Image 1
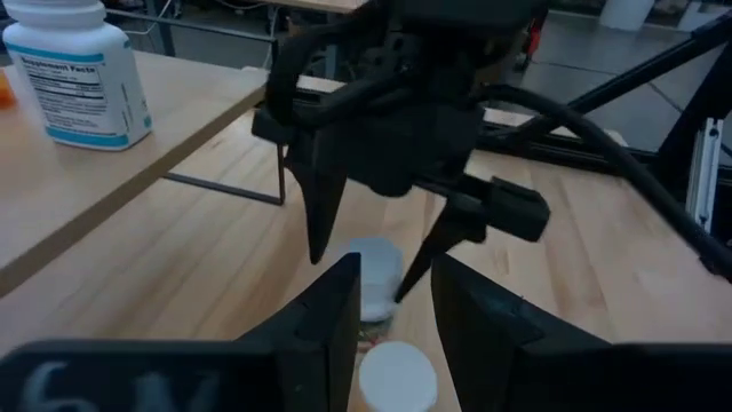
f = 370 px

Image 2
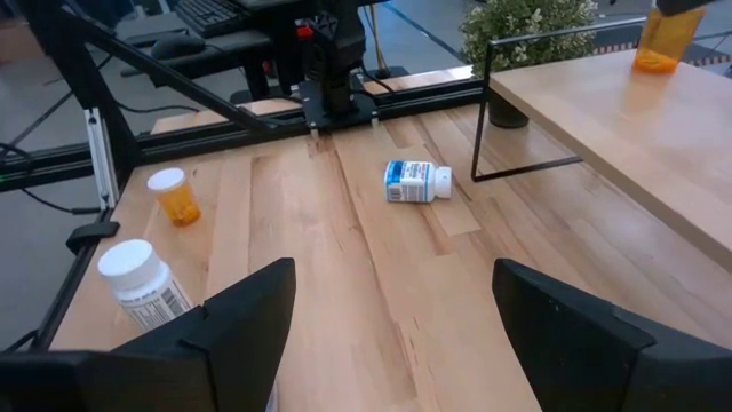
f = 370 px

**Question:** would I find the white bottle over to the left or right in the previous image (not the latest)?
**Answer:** left

